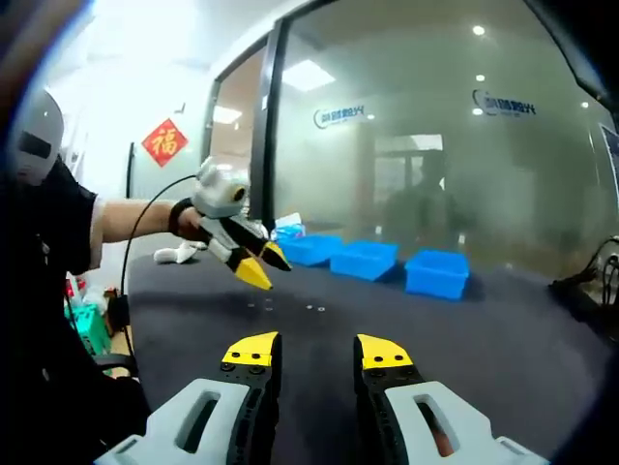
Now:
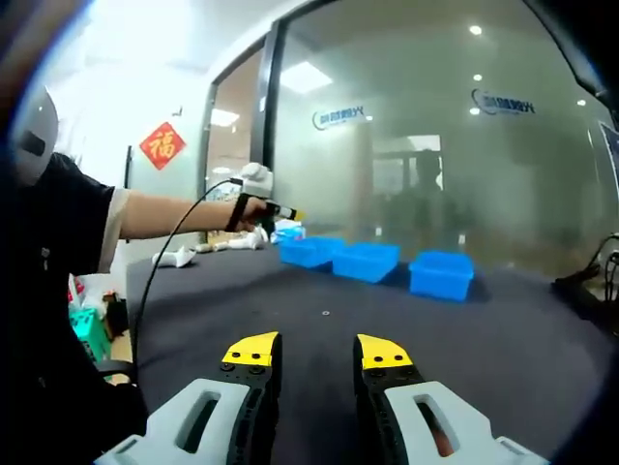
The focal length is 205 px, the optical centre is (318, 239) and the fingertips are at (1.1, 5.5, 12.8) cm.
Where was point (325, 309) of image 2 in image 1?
[322, 306]
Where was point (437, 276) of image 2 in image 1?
[434, 275]
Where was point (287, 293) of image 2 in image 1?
[286, 289]
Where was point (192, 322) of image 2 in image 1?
[192, 317]
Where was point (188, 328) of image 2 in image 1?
[187, 326]
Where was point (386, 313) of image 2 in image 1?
[381, 310]
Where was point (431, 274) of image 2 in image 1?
[428, 273]
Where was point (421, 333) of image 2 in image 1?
[419, 332]
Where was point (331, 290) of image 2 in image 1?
[329, 287]
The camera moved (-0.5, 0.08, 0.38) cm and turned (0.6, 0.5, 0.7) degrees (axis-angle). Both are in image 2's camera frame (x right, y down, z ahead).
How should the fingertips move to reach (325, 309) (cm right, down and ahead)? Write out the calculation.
Match in image 1: (322, 306)
Lens distortion: small
With the camera's turn undone = (322, 306) rotated by (-0.6, -0.5, -0.7) degrees = (321, 308)
Disparity in x = 321 - 325 = -4 px, too small to triangulate
Estimated depth ~ 29.6 cm
Right of the camera ~ 1.0 cm
Down from the camera ~ 10.6 cm
From the fingertips = (right, down, depth) - fingertips = (1.0, 10.6, 29.6) - (1.1, 5.5, 12.8) = (-0.1, 5.1, 16.8) cm
Is that point where the fingertips would close? no
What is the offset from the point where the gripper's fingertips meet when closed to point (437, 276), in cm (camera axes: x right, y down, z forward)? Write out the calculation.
Match in image 1: (434, 275)
Lens distortion: too large to triangulate
Estimated depth ~ 30.4 cm
Right of the camera ~ 20.2 cm
Down from the camera ~ 6.4 cm
From the fingertips = (right, down, depth) - fingertips = (20.2, 6.4, 30.4) - (1.1, 5.5, 12.8) = (19.1, 0.9, 17.6) cm
Is that point where the fingertips would close? no
